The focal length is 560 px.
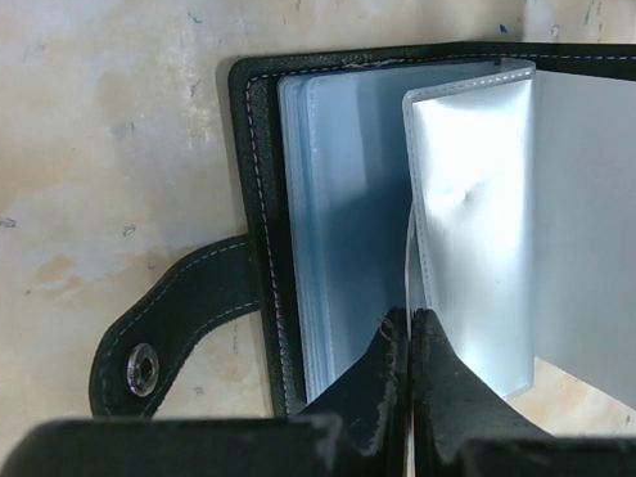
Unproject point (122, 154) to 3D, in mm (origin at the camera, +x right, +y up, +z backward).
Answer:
(-40, 17, -125)

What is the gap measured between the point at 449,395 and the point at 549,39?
0.142 m

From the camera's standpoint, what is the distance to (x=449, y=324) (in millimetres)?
149

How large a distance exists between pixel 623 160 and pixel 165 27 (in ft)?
0.367

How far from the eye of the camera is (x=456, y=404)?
0.083 metres

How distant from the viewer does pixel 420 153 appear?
5.26 inches

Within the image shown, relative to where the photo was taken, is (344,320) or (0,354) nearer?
(0,354)

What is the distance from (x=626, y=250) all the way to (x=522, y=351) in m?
0.044

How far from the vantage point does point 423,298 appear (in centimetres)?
15.4

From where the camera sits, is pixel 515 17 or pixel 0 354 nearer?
pixel 0 354

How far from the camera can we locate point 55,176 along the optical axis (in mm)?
121

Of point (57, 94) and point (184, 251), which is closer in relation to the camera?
point (57, 94)

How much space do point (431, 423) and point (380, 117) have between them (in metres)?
0.086

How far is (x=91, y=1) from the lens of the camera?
0.115 meters

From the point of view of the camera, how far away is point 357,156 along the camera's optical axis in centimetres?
14.0

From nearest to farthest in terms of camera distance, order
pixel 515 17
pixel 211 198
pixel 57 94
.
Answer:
pixel 57 94 < pixel 211 198 < pixel 515 17

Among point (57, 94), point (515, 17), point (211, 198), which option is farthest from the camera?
point (515, 17)

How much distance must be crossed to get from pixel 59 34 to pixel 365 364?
0.278 ft

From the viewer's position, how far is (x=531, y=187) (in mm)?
150

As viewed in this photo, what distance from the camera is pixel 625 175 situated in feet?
0.434

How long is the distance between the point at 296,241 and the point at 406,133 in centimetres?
3.7

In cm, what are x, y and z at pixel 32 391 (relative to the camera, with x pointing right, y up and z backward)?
(-6.1, -3.3, -13.1)

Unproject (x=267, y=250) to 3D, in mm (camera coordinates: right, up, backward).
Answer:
(-12, -3, -139)
